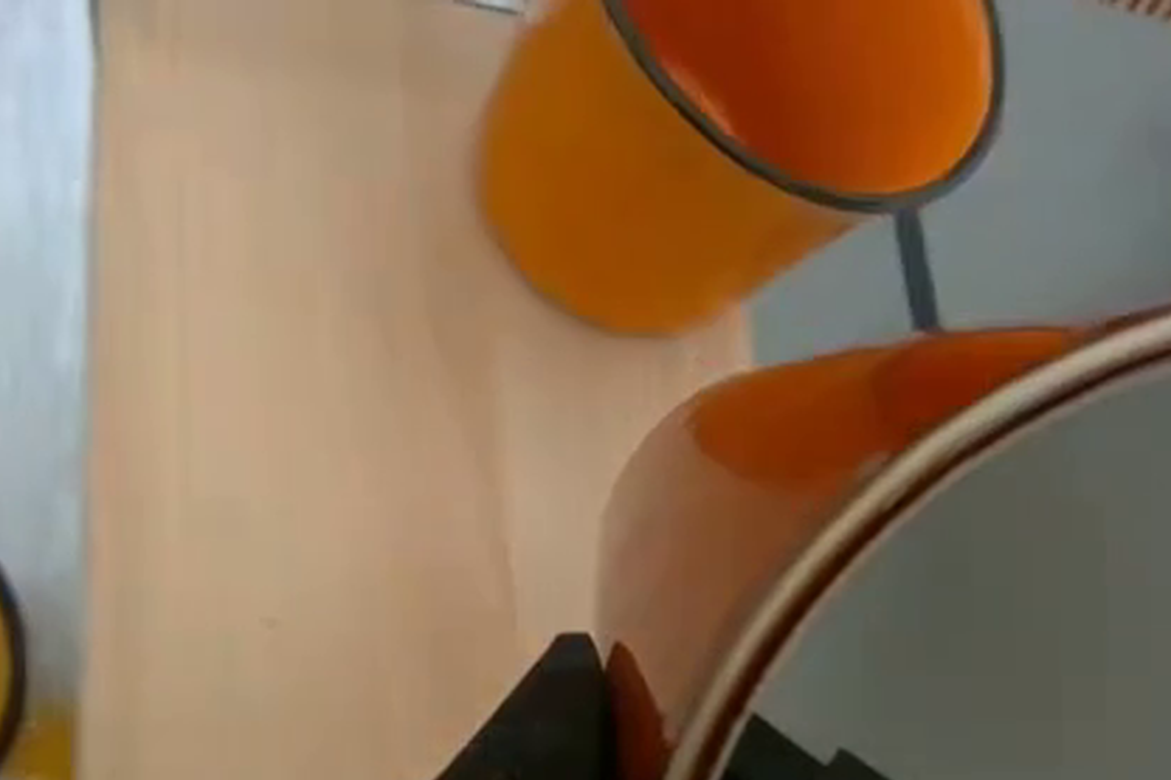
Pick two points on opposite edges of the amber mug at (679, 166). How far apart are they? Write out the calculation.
Actual span ≈ 12.1 cm
Edges: (482, 166), (972, 166)
Apparent span = 972 − 482 = 490 px
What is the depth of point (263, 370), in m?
0.23
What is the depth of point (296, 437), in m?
0.23
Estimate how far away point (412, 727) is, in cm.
22.8
